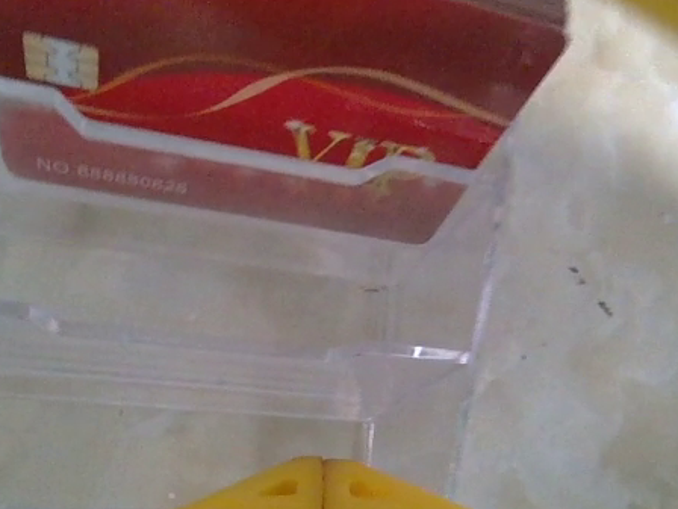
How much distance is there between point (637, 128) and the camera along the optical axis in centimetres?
20.0

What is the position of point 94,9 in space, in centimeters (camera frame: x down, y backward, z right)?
(-3.5, -8.4, -3.5)

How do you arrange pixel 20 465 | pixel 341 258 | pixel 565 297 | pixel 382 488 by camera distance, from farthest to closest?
pixel 565 297 → pixel 341 258 → pixel 20 465 → pixel 382 488

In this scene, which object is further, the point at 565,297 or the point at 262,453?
the point at 565,297

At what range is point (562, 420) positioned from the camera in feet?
0.583

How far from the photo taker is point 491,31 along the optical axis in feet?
0.302

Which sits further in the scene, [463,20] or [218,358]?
[218,358]

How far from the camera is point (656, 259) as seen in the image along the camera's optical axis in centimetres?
19.5

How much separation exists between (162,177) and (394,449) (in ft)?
0.315

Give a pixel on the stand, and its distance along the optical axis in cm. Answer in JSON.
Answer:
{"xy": [177, 359], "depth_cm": 14.4}

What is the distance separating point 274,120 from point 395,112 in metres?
0.021

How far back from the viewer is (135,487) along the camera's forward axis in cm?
13.8

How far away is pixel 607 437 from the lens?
0.597 ft

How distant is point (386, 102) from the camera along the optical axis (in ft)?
0.331

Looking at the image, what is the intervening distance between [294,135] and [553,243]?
10.9 cm

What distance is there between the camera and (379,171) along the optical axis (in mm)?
108

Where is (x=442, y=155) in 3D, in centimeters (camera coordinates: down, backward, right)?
(-1.8, -11.0, 1.9)
